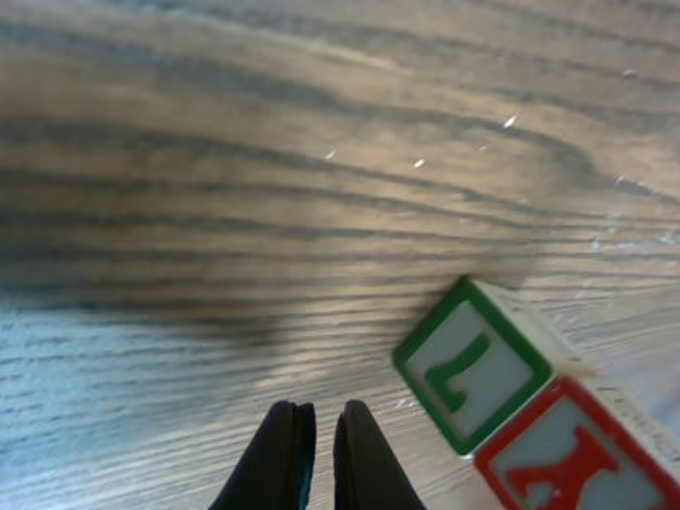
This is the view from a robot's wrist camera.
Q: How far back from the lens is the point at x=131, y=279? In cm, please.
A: ~7.4 cm
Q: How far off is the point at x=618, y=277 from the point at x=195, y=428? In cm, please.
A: ~14.6 cm
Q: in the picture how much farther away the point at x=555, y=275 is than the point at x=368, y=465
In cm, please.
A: ~8.4 cm
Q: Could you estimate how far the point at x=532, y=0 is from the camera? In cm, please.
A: ~7.8 cm
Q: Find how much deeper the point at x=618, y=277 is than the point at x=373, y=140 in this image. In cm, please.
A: ~10.0 cm
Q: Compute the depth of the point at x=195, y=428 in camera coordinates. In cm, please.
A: ~11.0 cm
